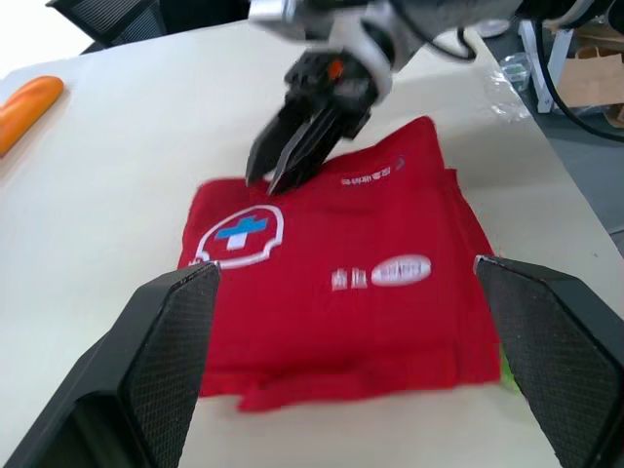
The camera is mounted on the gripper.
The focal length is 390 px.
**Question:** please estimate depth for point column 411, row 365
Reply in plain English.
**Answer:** The depth is 7.4 inches.

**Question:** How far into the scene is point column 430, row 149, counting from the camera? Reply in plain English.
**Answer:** Around 9.3 inches.

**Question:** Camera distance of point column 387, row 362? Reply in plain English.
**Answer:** Roughly 7.4 inches.

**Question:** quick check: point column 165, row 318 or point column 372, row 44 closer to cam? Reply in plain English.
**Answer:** I'd say point column 165, row 318.

